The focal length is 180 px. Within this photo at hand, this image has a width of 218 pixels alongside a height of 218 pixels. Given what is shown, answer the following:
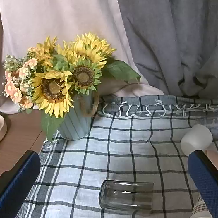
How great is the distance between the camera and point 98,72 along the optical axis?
0.353m

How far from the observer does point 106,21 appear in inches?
17.89

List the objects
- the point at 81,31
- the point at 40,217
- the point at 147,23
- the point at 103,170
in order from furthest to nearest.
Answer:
1. the point at 81,31
2. the point at 147,23
3. the point at 103,170
4. the point at 40,217

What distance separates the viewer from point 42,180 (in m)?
0.383

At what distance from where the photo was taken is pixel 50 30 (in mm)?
469

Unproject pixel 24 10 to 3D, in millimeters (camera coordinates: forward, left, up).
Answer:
(425, 248, 283)

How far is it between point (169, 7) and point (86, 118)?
1.194 feet

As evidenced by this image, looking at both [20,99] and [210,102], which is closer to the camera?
[20,99]

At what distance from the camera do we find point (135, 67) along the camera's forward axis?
0.604 metres

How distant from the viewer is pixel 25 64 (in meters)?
0.333

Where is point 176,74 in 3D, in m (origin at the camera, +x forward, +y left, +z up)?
(0.512, -0.206, 0.105)

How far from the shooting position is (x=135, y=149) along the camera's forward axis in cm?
45.3

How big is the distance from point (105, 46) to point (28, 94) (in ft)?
0.675

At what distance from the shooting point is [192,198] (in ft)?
1.022

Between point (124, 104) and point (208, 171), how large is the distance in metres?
0.503

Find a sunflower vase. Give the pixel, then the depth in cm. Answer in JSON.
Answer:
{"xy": [75, 118], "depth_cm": 44.8}

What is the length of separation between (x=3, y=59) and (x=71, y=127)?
41.5 cm

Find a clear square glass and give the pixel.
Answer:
(126, 197)

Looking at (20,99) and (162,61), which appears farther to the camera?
(162,61)
